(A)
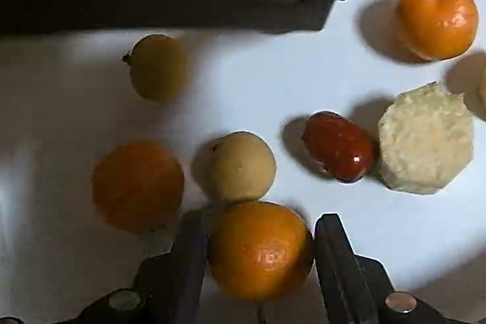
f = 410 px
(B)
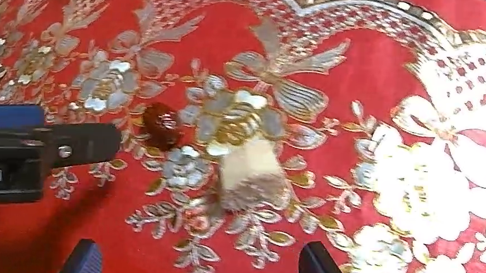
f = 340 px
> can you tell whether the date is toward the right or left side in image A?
Right.
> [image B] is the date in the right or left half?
Left.
